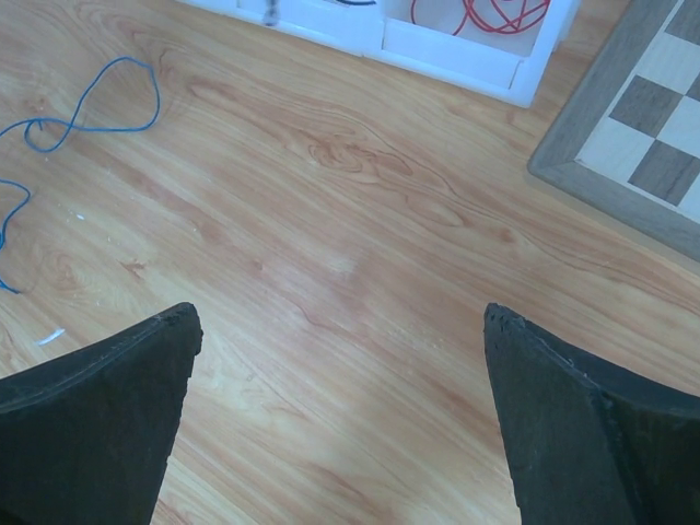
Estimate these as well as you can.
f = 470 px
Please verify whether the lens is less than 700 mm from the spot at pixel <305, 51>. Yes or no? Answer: Yes
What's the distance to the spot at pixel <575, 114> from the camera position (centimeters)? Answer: ~28.9 cm
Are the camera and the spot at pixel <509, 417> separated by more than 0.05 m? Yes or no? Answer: Yes
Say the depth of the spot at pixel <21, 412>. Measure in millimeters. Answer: ~71 mm
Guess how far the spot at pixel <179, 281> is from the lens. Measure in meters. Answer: ~0.376 m
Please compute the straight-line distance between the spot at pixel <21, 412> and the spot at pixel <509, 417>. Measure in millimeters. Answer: ~105 mm
